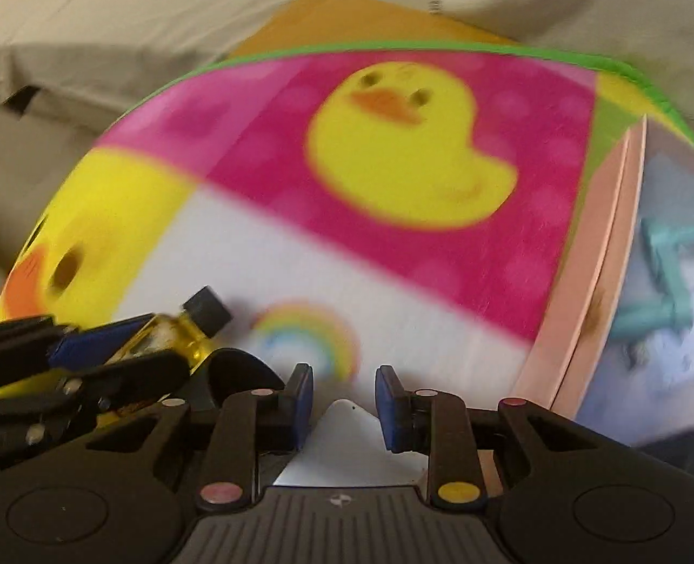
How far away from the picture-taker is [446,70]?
0.772 feet

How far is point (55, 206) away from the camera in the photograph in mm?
229

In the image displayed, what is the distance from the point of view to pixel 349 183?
205 mm

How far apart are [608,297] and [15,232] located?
123.6 centimetres

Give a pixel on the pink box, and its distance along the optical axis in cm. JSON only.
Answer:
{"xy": [598, 261], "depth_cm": 13.3}

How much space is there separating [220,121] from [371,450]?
7.94 inches

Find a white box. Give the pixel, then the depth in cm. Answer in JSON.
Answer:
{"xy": [346, 442], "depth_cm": 16.2}

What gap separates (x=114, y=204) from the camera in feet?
0.688

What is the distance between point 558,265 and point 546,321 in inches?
1.35

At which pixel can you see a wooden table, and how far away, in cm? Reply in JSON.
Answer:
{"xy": [352, 18], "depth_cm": 27.0}

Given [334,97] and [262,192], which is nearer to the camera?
[262,192]

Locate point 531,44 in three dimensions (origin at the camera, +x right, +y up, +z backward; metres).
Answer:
(0.144, 0.184, -0.249)

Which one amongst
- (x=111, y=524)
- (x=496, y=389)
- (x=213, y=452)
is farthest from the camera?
(x=496, y=389)

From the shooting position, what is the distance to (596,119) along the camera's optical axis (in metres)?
0.215

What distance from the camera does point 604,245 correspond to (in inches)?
5.31

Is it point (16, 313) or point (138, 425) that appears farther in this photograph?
point (16, 313)

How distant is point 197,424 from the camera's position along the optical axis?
0.082 metres

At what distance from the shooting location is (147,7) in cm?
45.0

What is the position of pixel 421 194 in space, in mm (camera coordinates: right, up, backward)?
(38, 45, -202)

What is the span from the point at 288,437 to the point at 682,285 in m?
0.183
